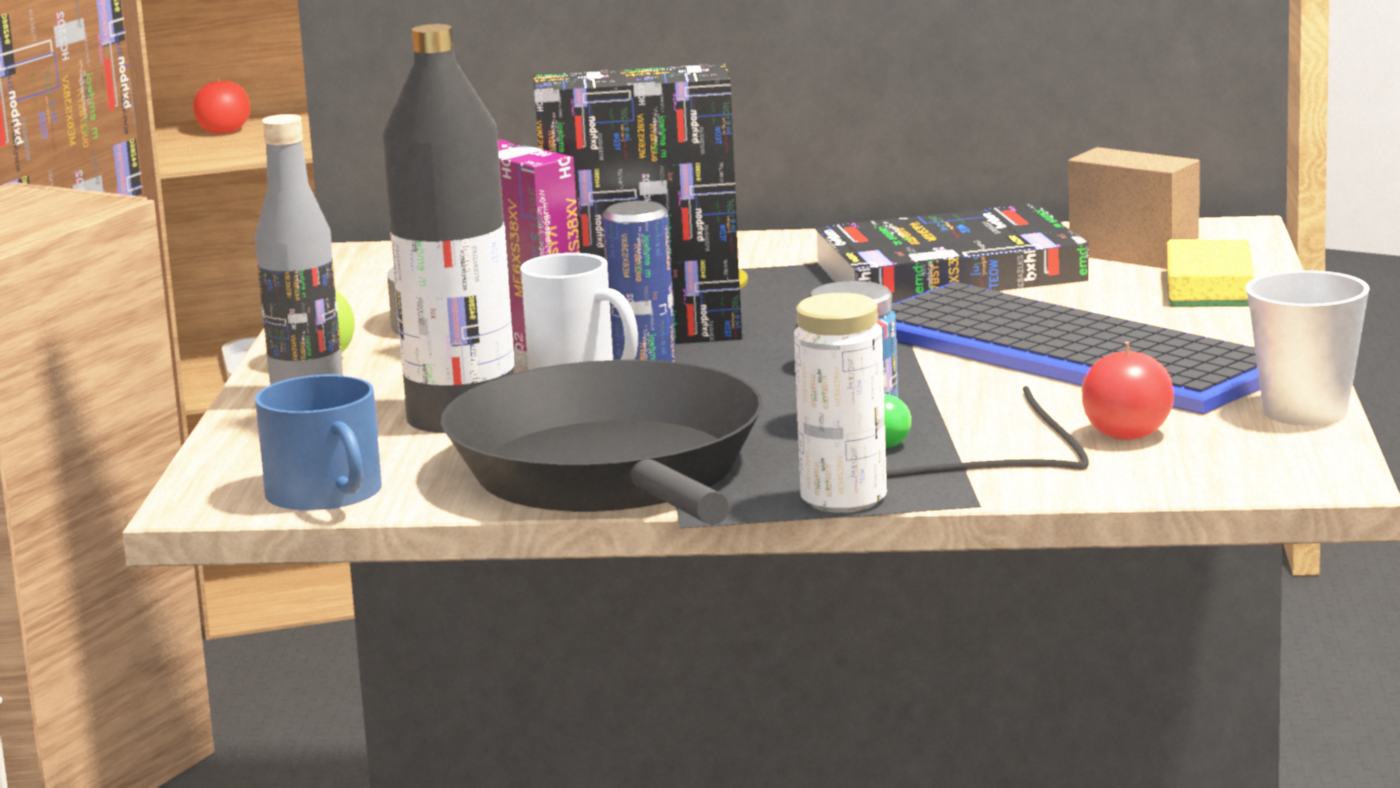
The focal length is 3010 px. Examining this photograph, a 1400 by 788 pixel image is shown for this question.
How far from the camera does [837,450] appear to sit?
211.5 centimetres

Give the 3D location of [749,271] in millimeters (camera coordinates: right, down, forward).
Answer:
(45, -111, 2729)

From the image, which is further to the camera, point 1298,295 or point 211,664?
point 211,664

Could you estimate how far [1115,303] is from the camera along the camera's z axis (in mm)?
2583

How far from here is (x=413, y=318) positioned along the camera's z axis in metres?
2.32

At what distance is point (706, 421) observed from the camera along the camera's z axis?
7.562 ft

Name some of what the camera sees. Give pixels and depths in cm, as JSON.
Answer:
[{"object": "mug", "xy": [318, 442], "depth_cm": 217.8}, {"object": "box", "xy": [1133, 204], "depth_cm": 267.4}]

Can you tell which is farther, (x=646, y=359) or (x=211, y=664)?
(x=211, y=664)

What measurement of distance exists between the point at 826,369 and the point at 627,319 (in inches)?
12.04

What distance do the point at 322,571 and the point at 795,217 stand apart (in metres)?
1.31

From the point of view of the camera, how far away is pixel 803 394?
6.946 feet

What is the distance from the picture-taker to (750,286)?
2.68 meters

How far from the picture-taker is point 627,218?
2418 mm

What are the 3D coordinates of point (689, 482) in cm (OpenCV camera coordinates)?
(-0.7, 5.9, 201.8)

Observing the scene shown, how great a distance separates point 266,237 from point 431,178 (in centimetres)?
17.9

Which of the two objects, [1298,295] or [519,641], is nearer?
[1298,295]

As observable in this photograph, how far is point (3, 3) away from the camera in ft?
16.55

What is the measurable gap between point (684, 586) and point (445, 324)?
0.78 m
